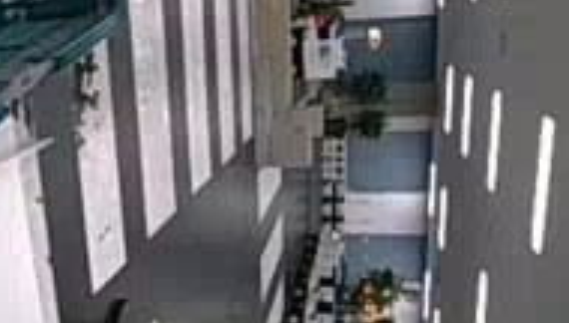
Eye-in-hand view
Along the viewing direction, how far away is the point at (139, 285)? roughly 124.7 inches
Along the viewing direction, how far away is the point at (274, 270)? roughly 327.5 inches
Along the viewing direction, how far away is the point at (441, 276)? roughly 503.3 inches
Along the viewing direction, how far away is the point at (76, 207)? roughly 96.4 inches
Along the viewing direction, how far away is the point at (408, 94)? roughly 587.3 inches
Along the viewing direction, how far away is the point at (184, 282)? roughly 159.2 inches
